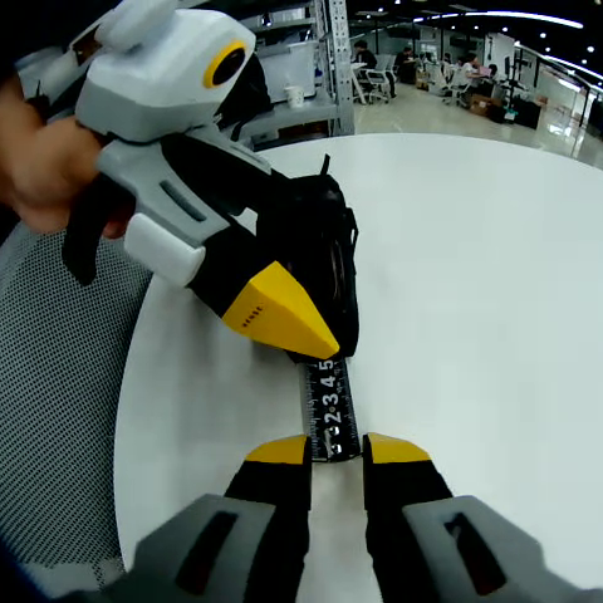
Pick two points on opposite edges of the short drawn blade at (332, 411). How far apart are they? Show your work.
Actual size ≈ 2.4 cm
Endpoints: (308, 415), (354, 408)
Size in the image = √((354 - 308)² + (415 - 408)²) = 47 px
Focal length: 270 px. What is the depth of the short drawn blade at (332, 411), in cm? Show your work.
Depth = focal length × actual size / size in the image = 270 × 2.4 / 47 = 13.8 cm
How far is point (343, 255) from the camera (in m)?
0.12
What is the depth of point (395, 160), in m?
0.31
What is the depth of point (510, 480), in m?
0.11
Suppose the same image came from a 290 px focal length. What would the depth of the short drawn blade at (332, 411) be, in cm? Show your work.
Depth = focal length × actual size / size in the image = 290 × 2.4 / 47 = 14.8 cm
